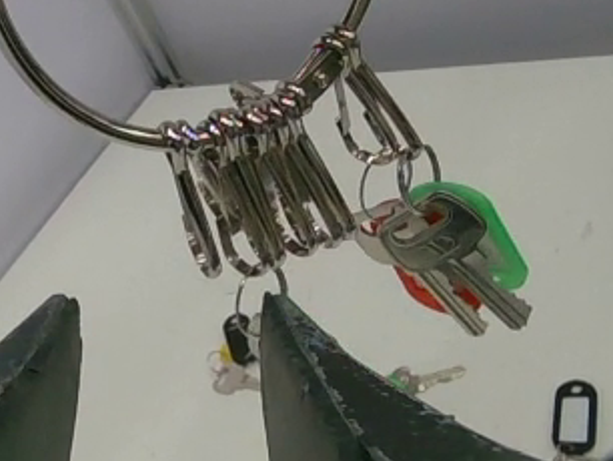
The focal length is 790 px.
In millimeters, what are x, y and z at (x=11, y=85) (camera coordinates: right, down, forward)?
(-319, -158, 811)

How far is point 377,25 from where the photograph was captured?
0.830m

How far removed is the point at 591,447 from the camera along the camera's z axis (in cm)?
45.6

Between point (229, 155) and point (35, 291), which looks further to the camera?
point (35, 291)

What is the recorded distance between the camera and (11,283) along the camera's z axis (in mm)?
770

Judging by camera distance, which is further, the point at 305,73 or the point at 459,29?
the point at 459,29

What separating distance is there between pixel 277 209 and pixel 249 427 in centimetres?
39.6

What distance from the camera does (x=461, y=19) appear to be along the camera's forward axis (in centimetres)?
78.5

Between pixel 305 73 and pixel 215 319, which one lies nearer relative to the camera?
pixel 305 73

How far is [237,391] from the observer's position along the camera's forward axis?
570 mm

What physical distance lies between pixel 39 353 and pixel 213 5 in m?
0.846

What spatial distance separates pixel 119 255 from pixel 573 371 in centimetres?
41.8

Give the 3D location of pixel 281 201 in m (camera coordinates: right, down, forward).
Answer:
(-0.006, -0.006, 0.172)

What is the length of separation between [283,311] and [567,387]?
1.286 ft

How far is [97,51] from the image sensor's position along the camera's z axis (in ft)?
3.007

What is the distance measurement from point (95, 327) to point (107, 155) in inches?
10.86

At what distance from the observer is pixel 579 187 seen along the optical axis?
59.9cm

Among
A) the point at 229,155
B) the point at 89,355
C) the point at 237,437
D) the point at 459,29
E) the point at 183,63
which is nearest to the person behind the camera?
the point at 229,155

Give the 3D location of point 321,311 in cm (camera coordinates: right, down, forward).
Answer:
(0.9, 6.0, 59.6)

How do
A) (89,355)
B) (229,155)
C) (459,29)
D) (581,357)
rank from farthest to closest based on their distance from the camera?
(459,29)
(89,355)
(581,357)
(229,155)

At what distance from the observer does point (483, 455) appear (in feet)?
0.258

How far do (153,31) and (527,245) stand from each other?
0.580 metres

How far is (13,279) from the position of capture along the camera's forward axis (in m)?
0.774
